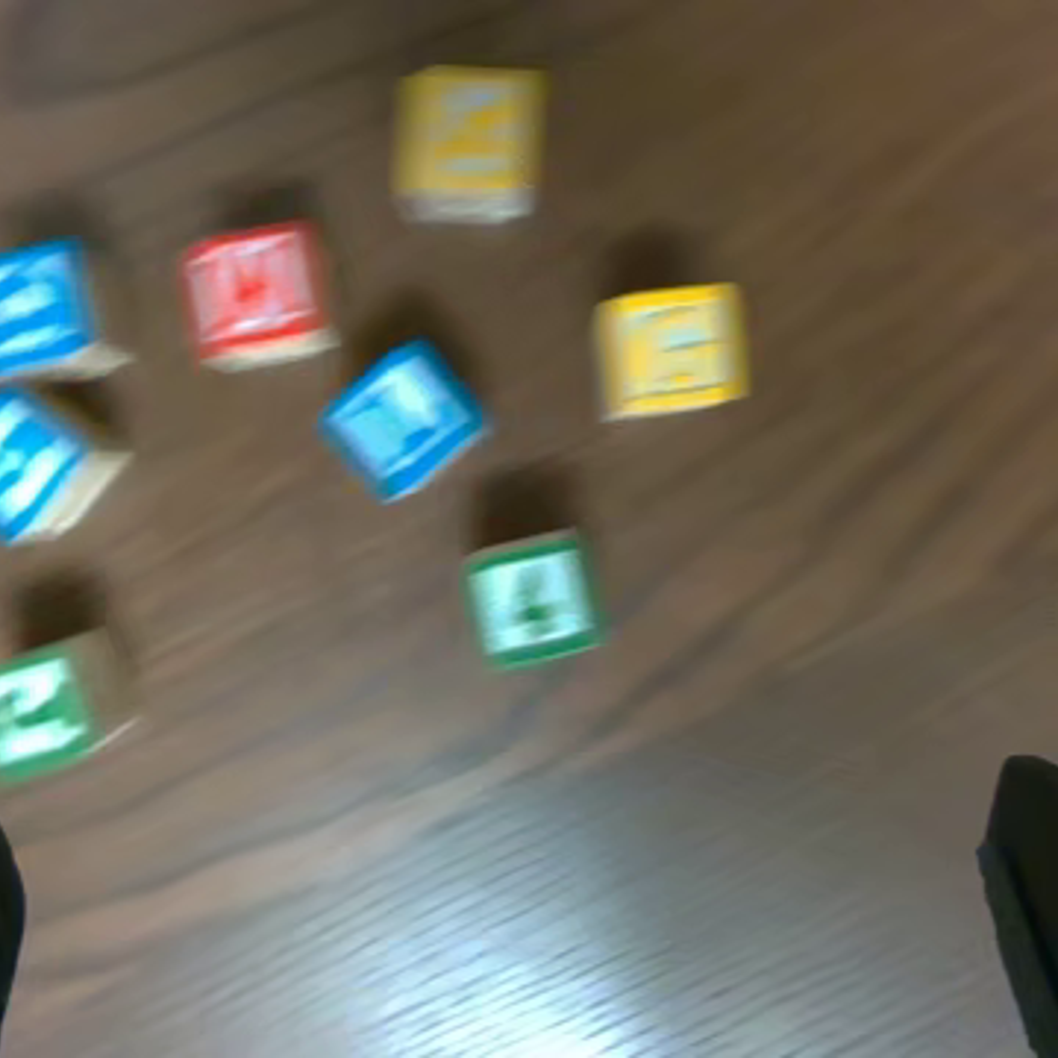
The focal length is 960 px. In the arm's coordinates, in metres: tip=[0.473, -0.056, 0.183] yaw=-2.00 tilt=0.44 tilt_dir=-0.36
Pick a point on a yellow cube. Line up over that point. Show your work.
Yellow cube: at (674, 365)
Going straight down, the gripper lands at: (495, 664)
Error right in the picture ≈ 0.046 m
Error up in the picture ≈ 0.079 m
Picture right, in the arm's axes = (cos(yaw), sin(yaw)) = (cos(-2.00), sin(-2.00)) = (-0.416, -0.909)
Picture up, in the arm's axes = (-sin(yaw), cos(yaw)) = (0.909, -0.416)
Move = error right × picture right + error up × picture up = 0.046 × (-0.416, -0.909) + 0.079 × (0.909, -0.416) = (0.053, -0.075) m
Target = tip + move = (0.473, -0.056) + (0.053, -0.075) = (0.526, -0.131) m
Distance to move = √(0.053² + (-0.075)²) = 0.092 m
Lined up to begin with (within 0.02 m)? 0.092 ≥ 0.02, so no
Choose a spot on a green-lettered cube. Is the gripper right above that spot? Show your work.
Green-lettered cube: at (530, 586)
Going straight down, the gripper lands at: (495, 664)
Error right in the picture ≈ 0.009 m
Error up in the picture ≈ 0.021 m
Picture right, in the arm's axes = (cos(yaw), sin(yaw)) = (cos(-2.00), sin(-2.00)) = (-0.416, -0.909)
Picture up, in the arm's axes = (-sin(yaw), cos(yaw)) = (0.909, -0.416)
Move = error right × picture right + error up × picture up = 0.009 × (-0.416, -0.909) + 0.021 × (0.909, -0.416) = (0.015, -0.017) m
Target = tip + move = (0.473, -0.056) + (0.015, -0.017) = (0.488, -0.073) m
Distance to move = √(0.015² + (-0.017)²) = 0.023 m
Lined up (within 0.02 m)? 0.023 ≥ 0.02, so no
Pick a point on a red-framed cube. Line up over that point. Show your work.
Red-framed cube: at (251, 268)
Going straight down, the gripper lands at: (495, 664)
Error right in the picture ≈ -0.067 m
Error up in the picture ≈ 0.105 m
Picture right, in the arm's axes = (cos(yaw), sin(yaw)) = (cos(-2.00), sin(-2.00)) = (-0.416, -0.909)
Picture up, in the arm's axes = (-sin(yaw), cos(yaw)) = (0.909, -0.416)
Move = error right × picture right + error up × picture up = -0.067 × (-0.416, -0.909) + 0.105 × (0.909, -0.416) = (0.123, 0.017) m
Target = tip + move = (0.473, -0.056) + (0.123, 0.017) = (0.596, -0.039) m
Distance to move = √(0.123² + 0.017²) = 0.124 m
Lined up to begin with (within 0.02 m)? 0.124 ≥ 0.02, so no
